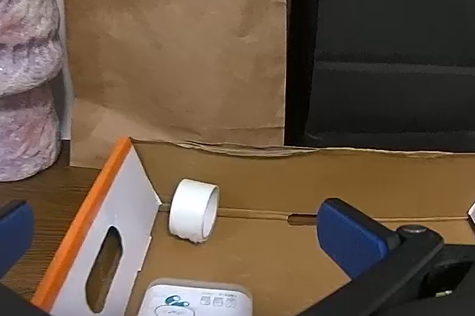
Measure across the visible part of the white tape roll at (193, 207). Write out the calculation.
Actual size ~ 4.4 cm
Edges: (186, 239), (200, 182)
Apparent size = sqrt((200 - 186)**2 + (239 - 182)**2) = 59 px
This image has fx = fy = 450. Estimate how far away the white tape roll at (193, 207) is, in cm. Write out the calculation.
Depth = focal length * actual size / apparent size = 450 * 4.4 / 59 = 33.6 cm
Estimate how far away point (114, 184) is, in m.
0.300
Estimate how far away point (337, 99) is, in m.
0.352
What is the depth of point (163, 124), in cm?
41.1
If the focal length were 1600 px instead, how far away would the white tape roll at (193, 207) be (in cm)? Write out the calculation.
Depth = focal length * actual size / apparent size = 1600 * 4.4 / 59 = 119.3 cm
